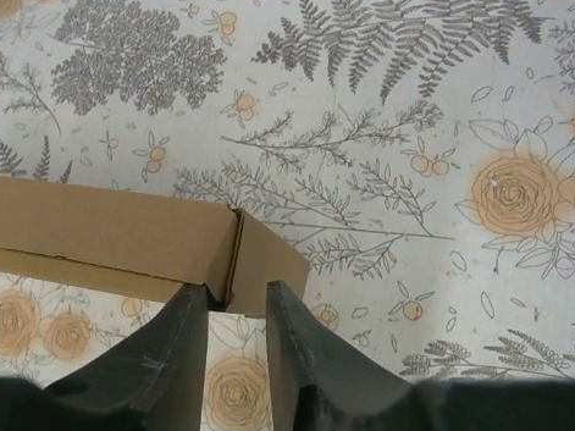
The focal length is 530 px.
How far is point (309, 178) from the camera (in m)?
0.291
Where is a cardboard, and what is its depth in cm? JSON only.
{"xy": [130, 243], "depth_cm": 15.2}
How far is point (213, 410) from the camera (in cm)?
27.4
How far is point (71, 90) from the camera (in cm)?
34.6
